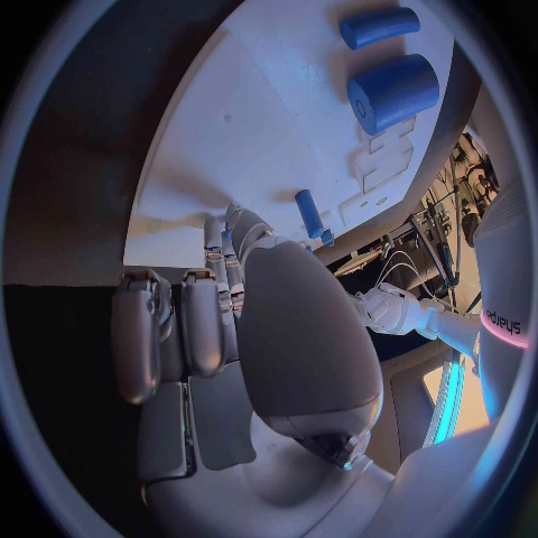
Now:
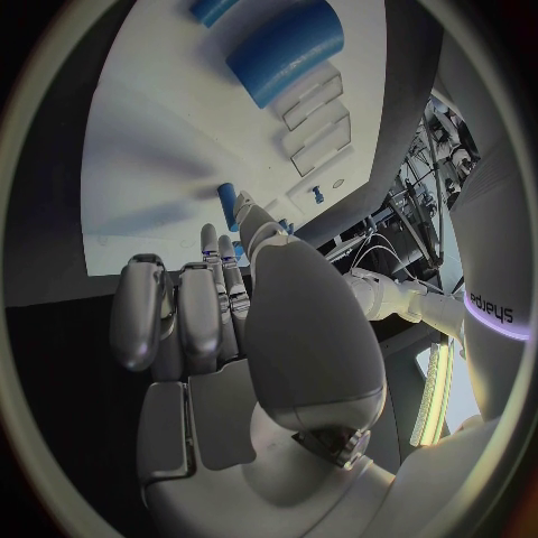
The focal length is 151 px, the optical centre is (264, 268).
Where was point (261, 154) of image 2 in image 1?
[337, 167]
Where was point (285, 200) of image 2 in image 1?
[336, 211]
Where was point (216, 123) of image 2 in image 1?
[317, 130]
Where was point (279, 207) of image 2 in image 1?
[330, 218]
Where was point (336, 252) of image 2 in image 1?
[352, 265]
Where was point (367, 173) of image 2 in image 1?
[403, 193]
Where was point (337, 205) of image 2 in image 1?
[371, 220]
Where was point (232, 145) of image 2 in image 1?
[320, 154]
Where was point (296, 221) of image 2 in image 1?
[337, 232]
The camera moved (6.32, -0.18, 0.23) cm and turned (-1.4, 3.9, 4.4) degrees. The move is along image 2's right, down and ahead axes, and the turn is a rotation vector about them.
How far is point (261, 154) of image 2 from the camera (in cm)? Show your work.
Match in image 1: (337, 167)
Lens distortion: too large to triangulate
Estimated depth ≈ 13.5 cm
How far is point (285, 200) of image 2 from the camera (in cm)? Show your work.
Match in image 1: (336, 211)
Lens distortion: too large to triangulate
Estimated depth ≈ 22.5 cm
